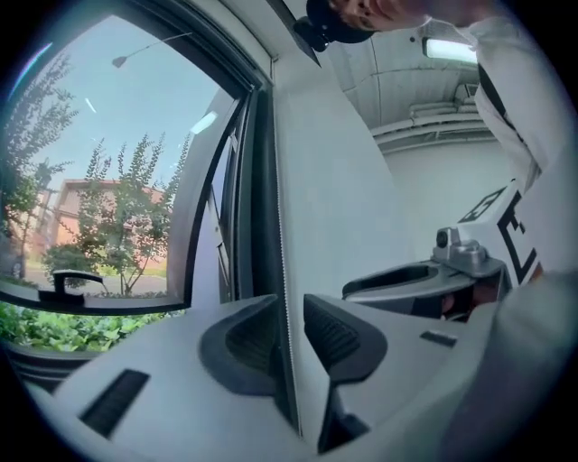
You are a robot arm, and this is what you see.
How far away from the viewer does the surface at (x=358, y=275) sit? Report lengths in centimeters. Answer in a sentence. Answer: The surface at (x=358, y=275) is at a depth of 20.0 cm.
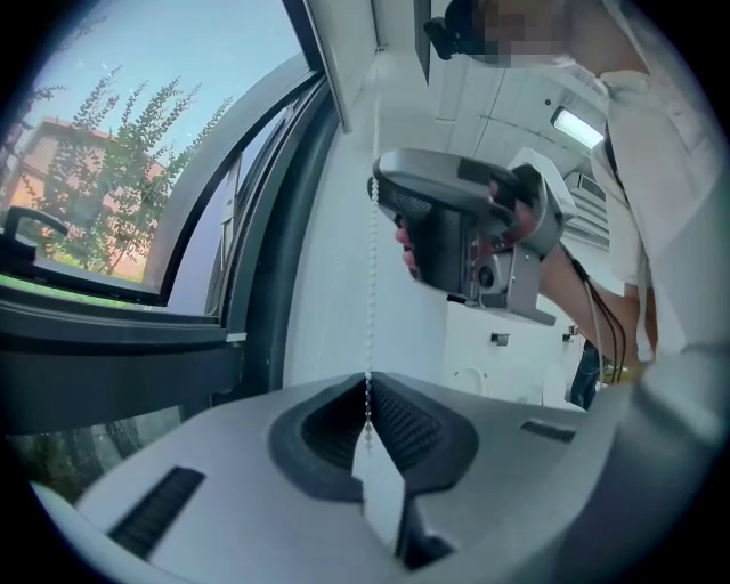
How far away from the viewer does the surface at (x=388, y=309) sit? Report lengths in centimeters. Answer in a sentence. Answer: The surface at (x=388, y=309) is at a depth of 23.3 cm.
